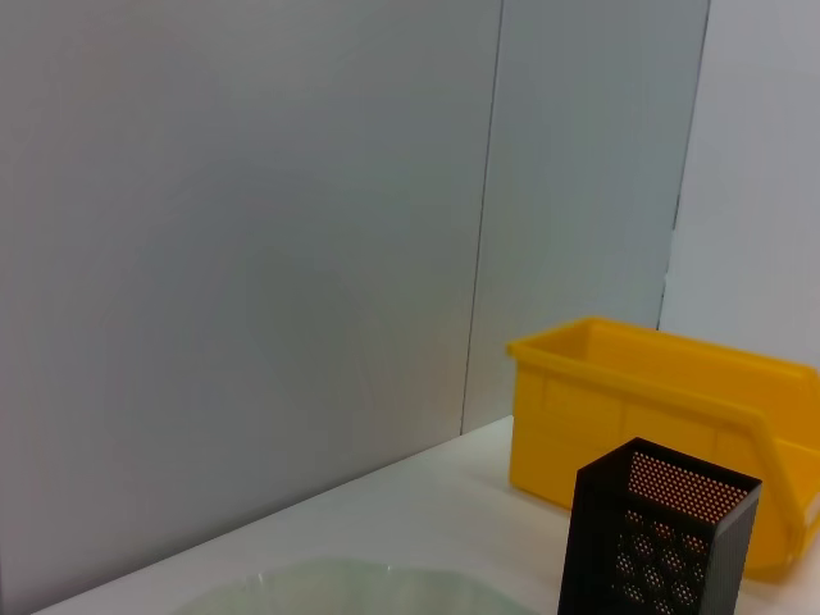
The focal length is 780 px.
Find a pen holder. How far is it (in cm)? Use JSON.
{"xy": [654, 540], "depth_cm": 38.4}
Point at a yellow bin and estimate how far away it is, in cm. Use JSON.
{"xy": [641, 399], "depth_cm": 53.7}
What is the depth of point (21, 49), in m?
0.38
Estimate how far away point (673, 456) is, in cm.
44.6
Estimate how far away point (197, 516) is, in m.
0.52
